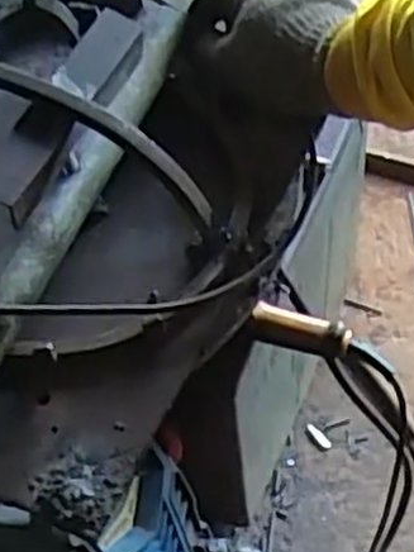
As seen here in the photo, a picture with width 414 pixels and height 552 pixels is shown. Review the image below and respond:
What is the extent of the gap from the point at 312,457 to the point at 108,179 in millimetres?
886

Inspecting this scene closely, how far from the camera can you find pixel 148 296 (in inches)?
20.59

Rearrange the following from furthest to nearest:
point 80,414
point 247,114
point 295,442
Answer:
point 295,442
point 247,114
point 80,414

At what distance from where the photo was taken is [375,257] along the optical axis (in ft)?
5.066

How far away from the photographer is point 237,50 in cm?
56.7

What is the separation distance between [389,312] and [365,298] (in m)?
0.047

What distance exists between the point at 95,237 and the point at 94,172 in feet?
0.139

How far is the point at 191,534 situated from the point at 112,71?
0.583 metres

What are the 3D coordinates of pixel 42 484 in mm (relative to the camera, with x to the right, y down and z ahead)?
(-86, 109, 465)

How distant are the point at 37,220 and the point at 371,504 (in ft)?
3.053

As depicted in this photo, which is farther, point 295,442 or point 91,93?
point 295,442

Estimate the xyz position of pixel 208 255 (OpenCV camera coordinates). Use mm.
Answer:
(1, -12, 518)

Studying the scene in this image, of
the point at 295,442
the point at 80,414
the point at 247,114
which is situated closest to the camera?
the point at 80,414

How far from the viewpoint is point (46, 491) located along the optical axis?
1.507ft

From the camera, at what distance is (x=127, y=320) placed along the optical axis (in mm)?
496

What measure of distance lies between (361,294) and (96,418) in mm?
1068

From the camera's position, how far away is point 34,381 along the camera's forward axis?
49.7 centimetres

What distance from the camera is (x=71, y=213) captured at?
0.525 m

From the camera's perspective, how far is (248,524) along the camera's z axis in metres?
1.263

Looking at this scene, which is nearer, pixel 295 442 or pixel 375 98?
pixel 375 98

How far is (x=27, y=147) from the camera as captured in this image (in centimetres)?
47.6

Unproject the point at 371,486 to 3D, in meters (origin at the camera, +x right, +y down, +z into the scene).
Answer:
(0.245, 0.314, 1.315)
